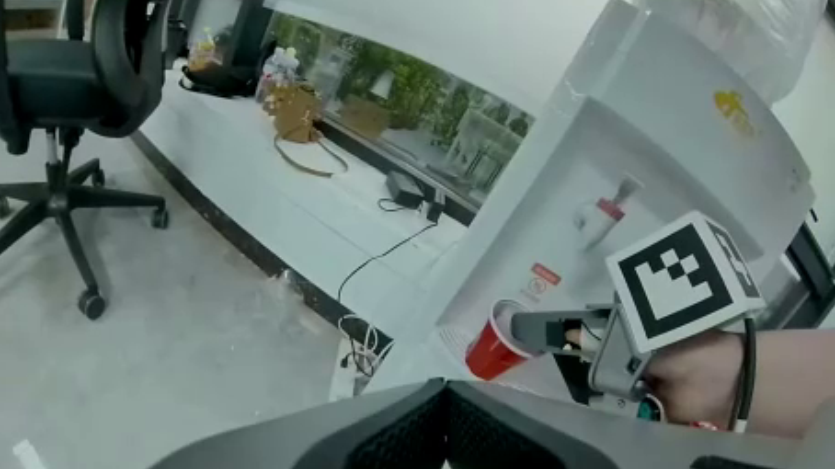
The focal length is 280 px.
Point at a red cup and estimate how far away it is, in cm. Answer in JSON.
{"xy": [495, 352], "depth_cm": 27.4}
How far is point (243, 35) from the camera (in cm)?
81.5
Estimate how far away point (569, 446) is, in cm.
6.3
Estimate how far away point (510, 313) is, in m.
0.296
